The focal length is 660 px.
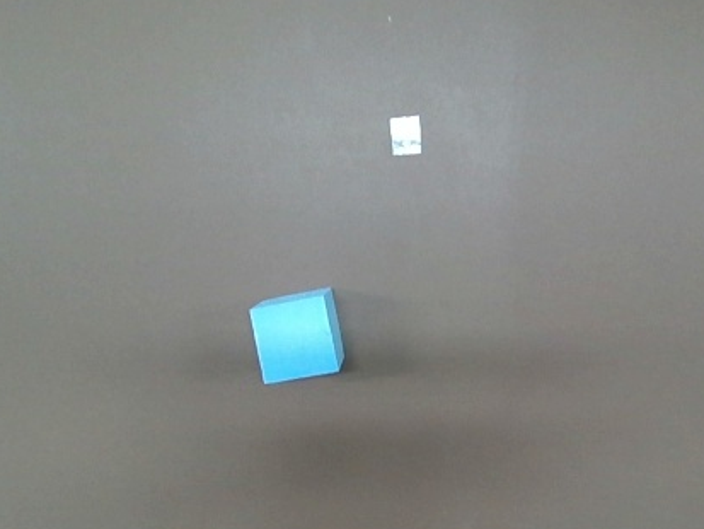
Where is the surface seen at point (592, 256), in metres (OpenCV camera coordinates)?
(0.205, -0.006, 0.550)

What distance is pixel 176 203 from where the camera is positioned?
57.0 cm

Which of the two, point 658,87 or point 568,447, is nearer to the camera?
point 658,87

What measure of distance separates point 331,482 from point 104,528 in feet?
0.697

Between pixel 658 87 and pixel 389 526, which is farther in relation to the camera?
pixel 389 526

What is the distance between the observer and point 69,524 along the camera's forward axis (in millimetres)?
604

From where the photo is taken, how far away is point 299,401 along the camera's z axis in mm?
580

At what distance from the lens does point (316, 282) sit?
56.9 cm

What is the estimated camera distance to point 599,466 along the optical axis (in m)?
0.567

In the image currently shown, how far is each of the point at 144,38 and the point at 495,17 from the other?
0.282 metres

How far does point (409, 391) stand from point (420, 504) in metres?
0.106

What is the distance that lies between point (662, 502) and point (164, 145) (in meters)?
0.537

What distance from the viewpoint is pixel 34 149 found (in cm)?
57.2

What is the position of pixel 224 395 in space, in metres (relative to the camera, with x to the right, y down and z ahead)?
(-0.111, 0.115, 0.584)

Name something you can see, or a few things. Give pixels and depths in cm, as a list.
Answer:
- small white paper tag [404,135]: 55.1 cm
- blue cube [297,337]: 52.8 cm

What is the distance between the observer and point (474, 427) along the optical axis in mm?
571

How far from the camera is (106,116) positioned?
0.565 meters

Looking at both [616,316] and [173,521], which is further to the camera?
[173,521]
